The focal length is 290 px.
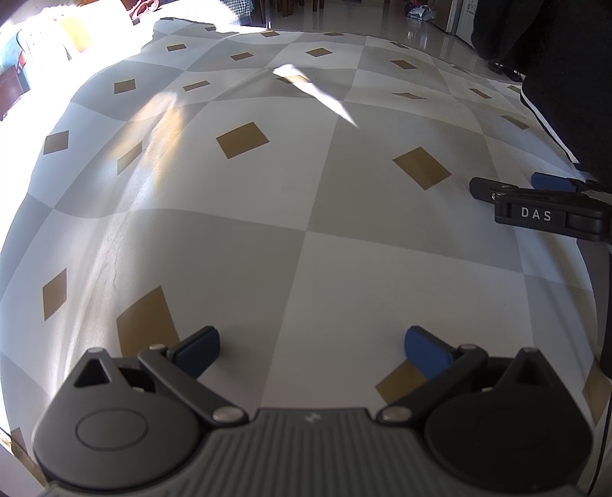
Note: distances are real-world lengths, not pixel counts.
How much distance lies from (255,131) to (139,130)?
208 mm

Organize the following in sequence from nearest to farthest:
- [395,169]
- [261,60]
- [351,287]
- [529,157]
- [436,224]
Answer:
[351,287]
[436,224]
[395,169]
[529,157]
[261,60]

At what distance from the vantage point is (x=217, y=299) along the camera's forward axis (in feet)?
0.54

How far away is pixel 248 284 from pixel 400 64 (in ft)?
1.73

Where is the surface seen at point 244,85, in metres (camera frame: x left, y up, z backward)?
(0.099, 0.259, -0.347)

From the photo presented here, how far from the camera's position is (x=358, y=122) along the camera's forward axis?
0.867 ft

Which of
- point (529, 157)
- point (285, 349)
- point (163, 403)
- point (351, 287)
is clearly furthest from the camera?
point (529, 157)

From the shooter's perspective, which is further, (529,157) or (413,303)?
(529,157)

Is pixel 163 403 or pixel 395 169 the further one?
pixel 395 169

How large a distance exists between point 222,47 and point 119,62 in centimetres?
24.3

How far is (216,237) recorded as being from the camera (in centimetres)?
18.9

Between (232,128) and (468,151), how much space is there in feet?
0.81

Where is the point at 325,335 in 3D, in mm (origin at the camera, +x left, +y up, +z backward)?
(-7, -40, -153)

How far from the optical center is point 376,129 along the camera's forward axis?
0.26 m

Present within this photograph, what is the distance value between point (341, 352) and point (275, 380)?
3.8 centimetres

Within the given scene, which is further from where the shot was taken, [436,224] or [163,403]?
[436,224]

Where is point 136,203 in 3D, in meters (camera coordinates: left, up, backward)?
(0.160, 0.054, -0.220)

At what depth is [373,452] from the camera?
4.8cm

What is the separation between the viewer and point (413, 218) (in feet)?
0.66

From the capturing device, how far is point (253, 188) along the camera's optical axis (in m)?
0.21

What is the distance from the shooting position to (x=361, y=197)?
21.1cm

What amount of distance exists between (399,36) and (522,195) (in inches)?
97.40

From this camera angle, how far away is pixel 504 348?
0.15 m
